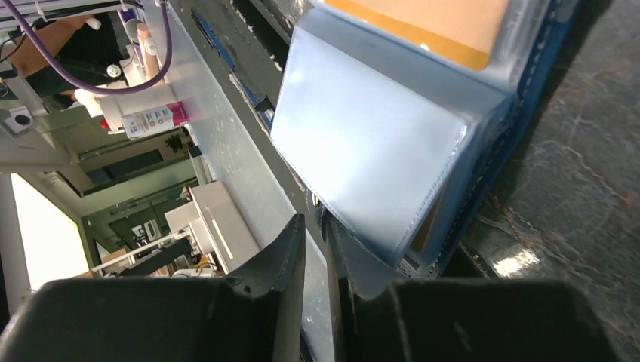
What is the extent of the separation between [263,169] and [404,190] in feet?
0.787

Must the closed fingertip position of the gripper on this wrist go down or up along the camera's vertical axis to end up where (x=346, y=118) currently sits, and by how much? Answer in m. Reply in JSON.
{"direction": "up", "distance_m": 0.039}

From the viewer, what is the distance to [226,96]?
1.095 ft

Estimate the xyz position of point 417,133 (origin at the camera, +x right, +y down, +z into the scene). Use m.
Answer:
(0.028, -0.014, 0.093)

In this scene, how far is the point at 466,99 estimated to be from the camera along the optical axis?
85mm

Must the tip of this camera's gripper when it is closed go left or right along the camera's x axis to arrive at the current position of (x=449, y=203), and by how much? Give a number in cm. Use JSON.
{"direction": "right", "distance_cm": 4.2}

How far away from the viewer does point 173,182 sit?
556.5 cm

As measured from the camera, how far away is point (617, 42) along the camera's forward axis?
0.063m

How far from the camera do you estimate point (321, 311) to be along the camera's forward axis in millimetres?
348

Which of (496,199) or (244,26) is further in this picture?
(244,26)

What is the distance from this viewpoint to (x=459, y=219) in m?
0.112

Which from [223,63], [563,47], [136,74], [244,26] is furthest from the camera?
[136,74]

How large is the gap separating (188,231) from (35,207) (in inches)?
184.59

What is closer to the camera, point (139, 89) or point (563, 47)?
point (563, 47)

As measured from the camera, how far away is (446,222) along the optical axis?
0.356 ft

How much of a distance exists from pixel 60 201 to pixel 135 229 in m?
1.059

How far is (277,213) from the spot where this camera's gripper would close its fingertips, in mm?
202

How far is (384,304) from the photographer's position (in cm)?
3.9

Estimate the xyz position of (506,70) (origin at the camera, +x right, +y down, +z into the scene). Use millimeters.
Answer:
(47, -28, 81)

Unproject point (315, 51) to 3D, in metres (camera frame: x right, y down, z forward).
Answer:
(-0.001, -0.048, 0.119)

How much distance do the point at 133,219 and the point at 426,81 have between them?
19.449 ft

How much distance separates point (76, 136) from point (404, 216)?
19.220 ft

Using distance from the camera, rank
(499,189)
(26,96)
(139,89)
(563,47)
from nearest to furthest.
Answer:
(563,47), (499,189), (139,89), (26,96)

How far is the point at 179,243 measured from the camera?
964 mm

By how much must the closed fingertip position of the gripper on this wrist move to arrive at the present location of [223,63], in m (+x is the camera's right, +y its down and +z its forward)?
(-0.086, -0.127, 0.150)

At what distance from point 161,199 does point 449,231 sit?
19.467ft

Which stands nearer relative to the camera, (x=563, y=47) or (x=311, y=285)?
(x=563, y=47)
